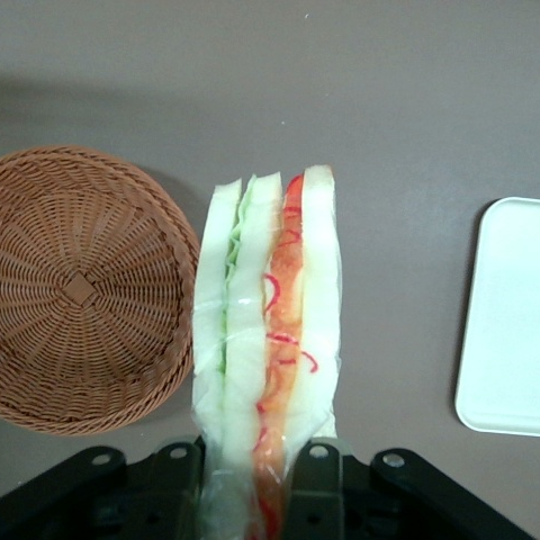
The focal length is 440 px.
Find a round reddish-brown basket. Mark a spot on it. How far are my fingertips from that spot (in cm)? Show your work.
Where the fingertips would meet: pixel (264, 415), depth ≈ 16.3 cm
Round reddish-brown basket: pixel (59, 287), depth ≈ 46.9 cm
Forward = object depth - fingertip depth = 46.9 - 16.3 = 30.6 cm
Right of the fingertips ≈ -24.5 cm
Down from the fingertips ≈ -4.0 cm
Distance = √(forward² + right² + down²) = √(30.6² + (-24.5)² + (-4.0)²) = 39.4 cm
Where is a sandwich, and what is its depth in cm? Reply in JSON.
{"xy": [268, 339], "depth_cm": 12.6}
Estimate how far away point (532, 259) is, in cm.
48.2
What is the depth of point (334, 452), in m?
0.114
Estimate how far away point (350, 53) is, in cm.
46.3
